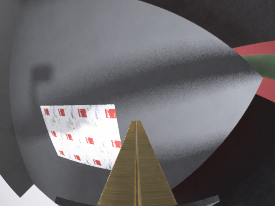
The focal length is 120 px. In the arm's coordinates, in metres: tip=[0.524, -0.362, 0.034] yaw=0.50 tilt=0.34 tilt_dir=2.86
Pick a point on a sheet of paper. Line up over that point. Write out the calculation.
Sheet of paper: pixel (84, 133)
Where the gripper would land: (148, 100)
Gap right in the picture ≈ -0.173 m
Gap up in the picture ≈ -0.105 m
Picture right, in the arm's axes = (cos(yaw), sin(yaw)) = (cos(0.50), sin(0.50)) = (0.878, 0.479)
Picture up, in the arm's axes = (-sin(yaw), cos(yaw)) = (-0.479, 0.878)
Move = gap right × picture right + gap up × picture up = -0.173 × (0.878, 0.479) + (-0.105) × (-0.479, 0.878) = (-0.102, -0.175) m
Goal = tip + move = (0.524, -0.362) + (-0.102, -0.175) = (0.422, -0.537) m
Distance to move = √((-0.102)² + (-0.175)²) = 0.203 m
Lined up before moving (within 0.02 m)? 0.203 ≥ 0.02, so no
